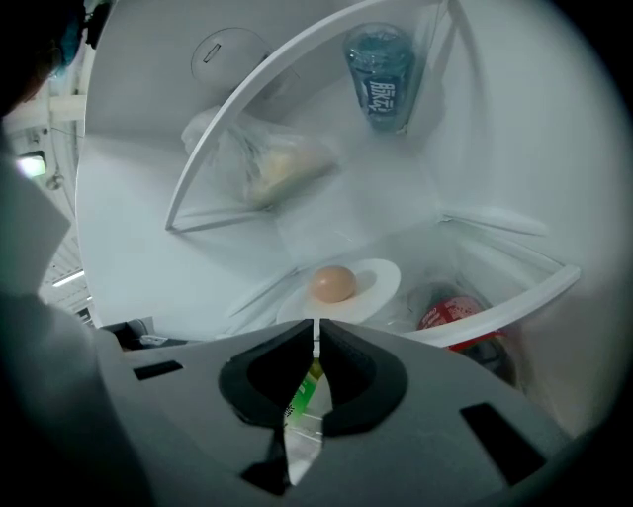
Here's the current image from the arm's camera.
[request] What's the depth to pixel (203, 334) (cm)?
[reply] 18.4 centimeters
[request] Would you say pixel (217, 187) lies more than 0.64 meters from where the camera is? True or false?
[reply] False
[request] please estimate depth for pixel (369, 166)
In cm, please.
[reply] 29.2 centimeters
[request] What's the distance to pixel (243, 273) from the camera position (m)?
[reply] 0.293 meters
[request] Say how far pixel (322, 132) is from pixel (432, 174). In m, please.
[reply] 0.256 meters
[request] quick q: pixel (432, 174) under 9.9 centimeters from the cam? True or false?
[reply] False
